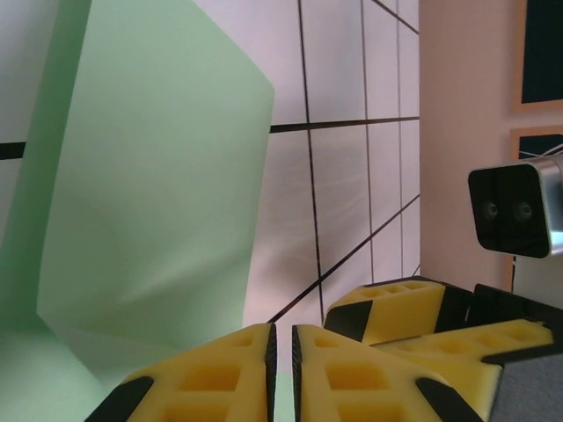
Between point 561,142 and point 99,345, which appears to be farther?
point 561,142

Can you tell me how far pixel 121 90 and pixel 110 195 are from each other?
3.4cm

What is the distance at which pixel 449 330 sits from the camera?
0.562ft

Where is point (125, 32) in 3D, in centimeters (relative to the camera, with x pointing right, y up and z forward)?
(-4.9, 5.8, 11.0)

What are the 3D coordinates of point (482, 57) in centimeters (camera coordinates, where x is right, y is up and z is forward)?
(25.7, 19.8, 43.7)

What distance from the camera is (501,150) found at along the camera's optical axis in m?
0.45

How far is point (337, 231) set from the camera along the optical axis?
25.2cm

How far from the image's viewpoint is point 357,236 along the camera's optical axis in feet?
0.94

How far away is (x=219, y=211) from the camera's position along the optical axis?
150mm

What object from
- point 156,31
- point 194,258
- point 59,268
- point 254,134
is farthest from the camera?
point 254,134

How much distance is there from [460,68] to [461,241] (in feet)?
0.78

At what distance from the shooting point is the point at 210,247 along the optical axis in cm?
14.7

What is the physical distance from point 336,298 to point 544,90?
15.14 inches

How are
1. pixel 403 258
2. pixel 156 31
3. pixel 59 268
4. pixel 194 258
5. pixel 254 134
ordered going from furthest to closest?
pixel 403 258, pixel 254 134, pixel 194 258, pixel 156 31, pixel 59 268

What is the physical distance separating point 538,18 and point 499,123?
0.396 feet

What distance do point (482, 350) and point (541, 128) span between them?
439mm

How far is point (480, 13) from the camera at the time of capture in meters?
0.43

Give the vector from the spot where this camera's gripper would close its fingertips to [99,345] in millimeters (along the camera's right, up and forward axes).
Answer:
(-58, -8, 15)

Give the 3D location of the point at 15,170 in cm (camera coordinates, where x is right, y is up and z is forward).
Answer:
(-6.7, 1.1, 8.8)

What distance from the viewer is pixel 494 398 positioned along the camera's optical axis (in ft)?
0.31

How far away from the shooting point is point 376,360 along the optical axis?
0.07 m

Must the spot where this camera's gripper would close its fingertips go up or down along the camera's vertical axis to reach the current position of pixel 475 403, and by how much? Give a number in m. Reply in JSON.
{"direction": "down", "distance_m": 0.018}

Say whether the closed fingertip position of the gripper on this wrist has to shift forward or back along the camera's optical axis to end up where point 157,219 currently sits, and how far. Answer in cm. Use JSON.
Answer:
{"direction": "forward", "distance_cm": 3.1}

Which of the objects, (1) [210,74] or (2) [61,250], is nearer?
(2) [61,250]

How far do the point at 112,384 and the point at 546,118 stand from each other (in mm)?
521

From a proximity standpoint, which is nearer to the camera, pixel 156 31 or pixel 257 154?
pixel 156 31

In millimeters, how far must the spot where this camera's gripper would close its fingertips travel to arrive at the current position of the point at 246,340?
17
